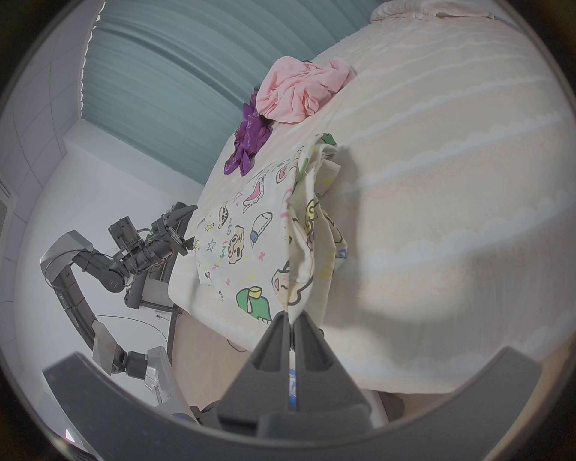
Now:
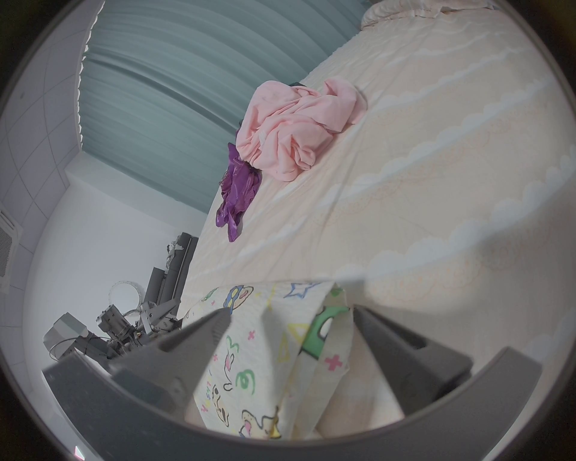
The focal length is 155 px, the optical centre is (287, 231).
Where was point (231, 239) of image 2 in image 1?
[243, 174]
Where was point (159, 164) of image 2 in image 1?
[160, 131]
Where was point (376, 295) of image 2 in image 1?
[351, 148]
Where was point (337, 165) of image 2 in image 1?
[332, 106]
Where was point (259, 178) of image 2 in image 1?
[270, 129]
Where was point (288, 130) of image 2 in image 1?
[302, 85]
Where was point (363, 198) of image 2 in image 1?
[346, 116]
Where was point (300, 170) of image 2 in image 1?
[306, 115]
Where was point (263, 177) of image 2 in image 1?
[274, 127]
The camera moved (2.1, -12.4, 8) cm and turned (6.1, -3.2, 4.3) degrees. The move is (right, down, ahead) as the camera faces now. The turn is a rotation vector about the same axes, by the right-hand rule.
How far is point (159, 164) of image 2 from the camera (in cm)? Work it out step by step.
Match in image 1: (160, 131)
Lens distortion: too large to triangulate
Depth ≈ 156.8 cm
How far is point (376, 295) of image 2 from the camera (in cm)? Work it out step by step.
Match in image 1: (351, 148)
Lens distortion: too large to triangulate
Depth ≈ 8.5 cm
